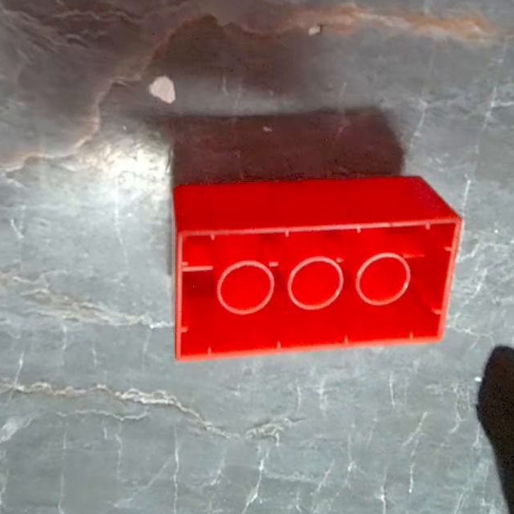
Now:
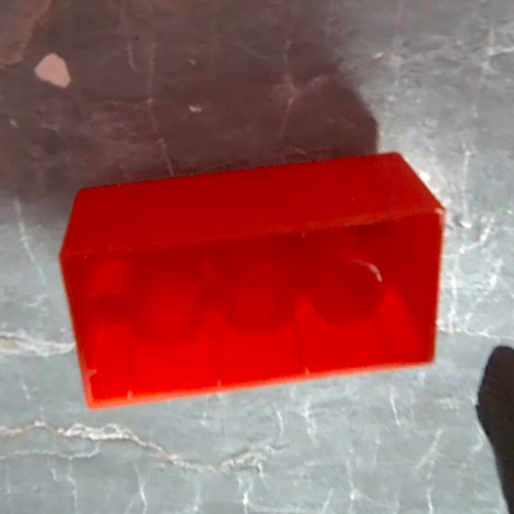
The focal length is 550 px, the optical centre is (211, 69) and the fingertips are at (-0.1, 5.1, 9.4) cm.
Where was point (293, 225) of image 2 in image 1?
[351, 224]
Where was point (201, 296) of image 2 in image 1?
[271, 275]
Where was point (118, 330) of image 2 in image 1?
[206, 297]
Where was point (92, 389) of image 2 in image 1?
[181, 344]
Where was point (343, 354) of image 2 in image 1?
[375, 331]
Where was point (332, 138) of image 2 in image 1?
[368, 161]
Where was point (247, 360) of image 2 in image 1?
[302, 330]
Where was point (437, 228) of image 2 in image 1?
[454, 236]
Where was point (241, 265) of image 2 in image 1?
[303, 253]
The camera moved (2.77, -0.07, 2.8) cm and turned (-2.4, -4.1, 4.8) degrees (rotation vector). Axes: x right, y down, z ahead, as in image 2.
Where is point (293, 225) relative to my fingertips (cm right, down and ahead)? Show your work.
In image 1: (351, 224)
Lens distortion: small
Corrected for the turn = (351, 224) rotated by (2.4, 4.1, -4.8) degrees = (404, 189)
Disparity in x = 404 - 293 = 111 px
Pixels from centre = 404 - 211 = 193 px
Depth = (focal length * move right - pixels from centre * move ahead) / disparity = (550 * 2.77 - 193 * 2.8) / 111 = (1523.5 - 540.4) / 111 = 983.1 / 111 = 8.9 cm
Right of the camera = (x - centre x) * depth / focal length = (293 - 211) * 8.9 / 550 = 1.3 cm
Down from the camera = (y - centre y) * depth / focal length = (225 - 69) * 8.9 / 550 = 2.5 cm
From the fingertips = (right, down, depth) - fingertips = (1.3, 2.5, 8.9) - (-0.1, 5.1, 9.4) = (1.4, -2.6, -0.5) cm
If I closed now, would that point be between the fingertips? no
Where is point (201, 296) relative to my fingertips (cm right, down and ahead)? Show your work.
In image 1: (271, 275)
Lens distortion: small
Corrected for the turn = (271, 275) rotated by (2.4, 4.1, -4.8) degrees = (326, 244)
Disparity in x = 326 - 201 = 125 px
Pixels from centre = 326 - 211 = 115 px
Depth = (focal length * move right - pixels from centre * move ahead) / disparity = (550 * 2.77 - 115 * 2.8) / 125 = (1523.5 - 322) / 125 = 1201.5 / 125 = 9.6 cm
Right of the camera: about -0.2 cm
Down from the camera: about 3.7 cm
From the fingertips = (right, down, depth) - fingertips = (-0.2, 3.7, 9.6) - (-0.1, 5.1, 9.4) = (-0.1, -1.4, 0.2) cm
If I closed now, would that point be between the fingertips? maybe
